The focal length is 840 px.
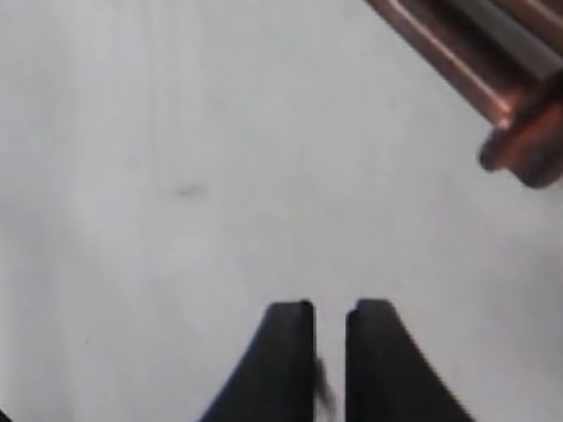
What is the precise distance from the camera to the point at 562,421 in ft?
0.50

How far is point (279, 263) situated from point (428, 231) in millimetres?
48

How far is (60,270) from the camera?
284 millimetres

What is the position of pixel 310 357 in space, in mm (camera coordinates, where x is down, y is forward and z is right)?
(16, 97, 3)

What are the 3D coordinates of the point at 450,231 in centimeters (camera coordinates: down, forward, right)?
(0.4, 15.0, 3.0)

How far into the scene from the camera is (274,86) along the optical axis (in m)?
0.17

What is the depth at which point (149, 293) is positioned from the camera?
0.24m

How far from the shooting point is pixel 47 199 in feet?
0.88

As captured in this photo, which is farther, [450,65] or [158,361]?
[158,361]

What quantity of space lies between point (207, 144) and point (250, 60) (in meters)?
0.03

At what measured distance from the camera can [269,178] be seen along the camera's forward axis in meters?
0.18

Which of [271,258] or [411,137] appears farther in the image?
[271,258]

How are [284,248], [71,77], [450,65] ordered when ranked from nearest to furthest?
[450,65]
[284,248]
[71,77]

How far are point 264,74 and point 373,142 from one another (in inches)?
1.14

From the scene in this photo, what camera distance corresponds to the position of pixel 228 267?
0.687 feet

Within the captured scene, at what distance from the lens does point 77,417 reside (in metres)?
0.33

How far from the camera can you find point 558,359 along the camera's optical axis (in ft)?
0.48

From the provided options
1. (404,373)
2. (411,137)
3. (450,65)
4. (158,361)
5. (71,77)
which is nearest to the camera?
(404,373)

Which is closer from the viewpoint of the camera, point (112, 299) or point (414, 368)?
point (414, 368)

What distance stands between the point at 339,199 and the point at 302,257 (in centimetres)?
2.2

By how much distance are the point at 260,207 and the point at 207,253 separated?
0.099 ft

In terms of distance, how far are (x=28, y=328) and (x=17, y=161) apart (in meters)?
0.08

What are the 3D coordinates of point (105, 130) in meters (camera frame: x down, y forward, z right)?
(-0.021, 0.224, -0.047)
